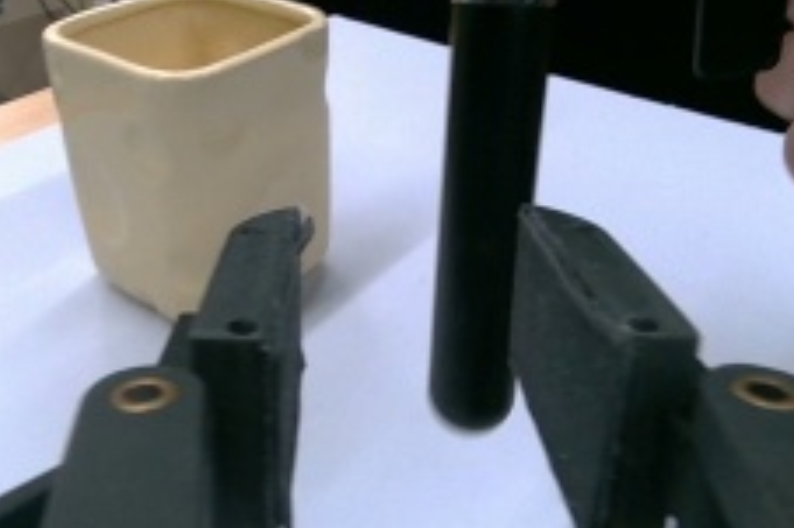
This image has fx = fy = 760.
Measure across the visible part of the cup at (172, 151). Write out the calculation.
Physical span ≈ 9.9 cm
Opposite edges: (71, 174), (327, 118)
Span in the image = √((327 − 71)² + (174 − 118)²) = 262 px
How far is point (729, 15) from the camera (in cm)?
14.7
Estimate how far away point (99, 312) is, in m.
0.31
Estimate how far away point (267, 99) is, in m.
0.26
